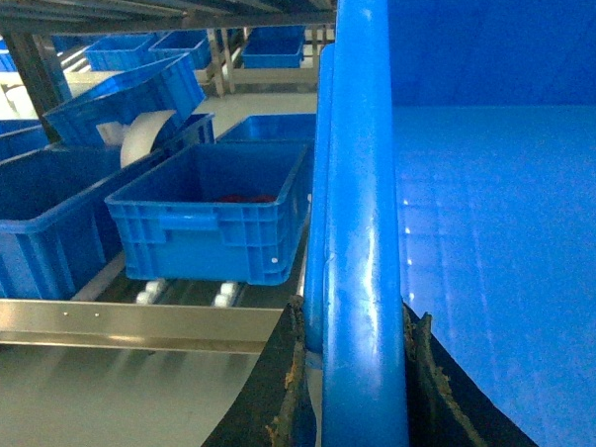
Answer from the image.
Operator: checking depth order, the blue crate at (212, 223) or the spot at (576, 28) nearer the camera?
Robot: spot at (576, 28)
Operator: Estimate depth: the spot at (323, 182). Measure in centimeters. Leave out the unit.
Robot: 9.9
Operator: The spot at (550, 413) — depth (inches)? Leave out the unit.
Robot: 7.9
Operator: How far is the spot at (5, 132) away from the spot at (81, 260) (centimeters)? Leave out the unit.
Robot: 93.4
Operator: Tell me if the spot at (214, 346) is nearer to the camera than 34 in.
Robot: Yep.
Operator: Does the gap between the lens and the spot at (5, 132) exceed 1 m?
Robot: Yep.
